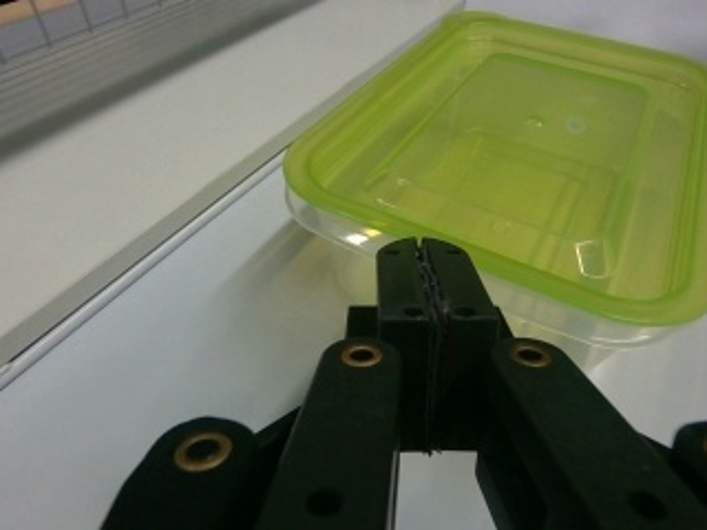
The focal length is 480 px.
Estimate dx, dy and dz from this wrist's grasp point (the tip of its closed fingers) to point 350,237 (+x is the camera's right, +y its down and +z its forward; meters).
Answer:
(-0.015, -0.015, 0.024)

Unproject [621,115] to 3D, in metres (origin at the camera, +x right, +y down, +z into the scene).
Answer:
(0.127, -0.071, 0.221)

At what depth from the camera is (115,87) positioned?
9.18 inches

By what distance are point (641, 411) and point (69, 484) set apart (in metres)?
0.155

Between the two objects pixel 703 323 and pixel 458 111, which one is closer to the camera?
pixel 703 323

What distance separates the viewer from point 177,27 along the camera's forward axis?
0.936 feet

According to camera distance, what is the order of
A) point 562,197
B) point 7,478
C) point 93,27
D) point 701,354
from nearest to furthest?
point 7,478 < point 701,354 < point 562,197 < point 93,27

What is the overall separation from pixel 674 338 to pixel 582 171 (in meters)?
0.088

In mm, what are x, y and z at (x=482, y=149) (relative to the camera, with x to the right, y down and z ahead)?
(60, -54, 221)

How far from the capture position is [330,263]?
0.570 ft

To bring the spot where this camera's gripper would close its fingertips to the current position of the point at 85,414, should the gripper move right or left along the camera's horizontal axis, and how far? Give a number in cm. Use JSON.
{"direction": "left", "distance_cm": 8.8}

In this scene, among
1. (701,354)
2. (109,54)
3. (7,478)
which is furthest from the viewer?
(109,54)

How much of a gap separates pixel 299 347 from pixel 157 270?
2.41 inches

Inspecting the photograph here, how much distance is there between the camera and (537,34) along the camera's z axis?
22.6 centimetres

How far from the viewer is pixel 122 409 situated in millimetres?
135

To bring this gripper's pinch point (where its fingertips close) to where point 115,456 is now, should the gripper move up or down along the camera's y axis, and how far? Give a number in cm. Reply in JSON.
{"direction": "down", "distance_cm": 4.2}

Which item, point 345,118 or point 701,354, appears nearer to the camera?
point 701,354

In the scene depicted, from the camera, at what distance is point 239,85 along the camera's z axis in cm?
23.7

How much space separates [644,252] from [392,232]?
0.103m

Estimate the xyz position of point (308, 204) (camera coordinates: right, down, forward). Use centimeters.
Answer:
(-1.3, -1.8, 14.1)

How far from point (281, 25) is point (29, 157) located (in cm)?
16.4

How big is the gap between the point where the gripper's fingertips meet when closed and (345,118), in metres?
0.099

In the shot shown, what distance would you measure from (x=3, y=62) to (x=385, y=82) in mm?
198

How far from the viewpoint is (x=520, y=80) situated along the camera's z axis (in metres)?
0.239

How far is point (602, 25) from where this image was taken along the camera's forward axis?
341mm

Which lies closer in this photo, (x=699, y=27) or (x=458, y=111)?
(x=458, y=111)

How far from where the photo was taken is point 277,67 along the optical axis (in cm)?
25.1
